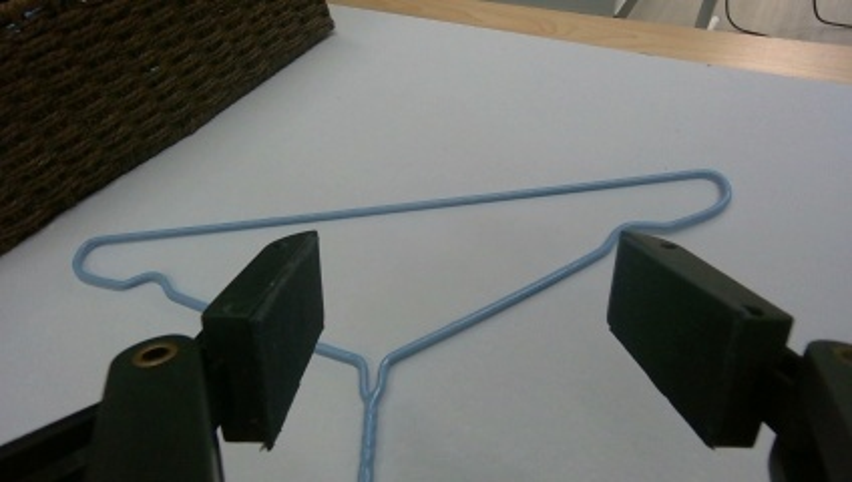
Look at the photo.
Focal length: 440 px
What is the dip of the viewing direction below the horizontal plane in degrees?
49 deg
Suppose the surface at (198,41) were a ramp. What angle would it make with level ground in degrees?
87 deg
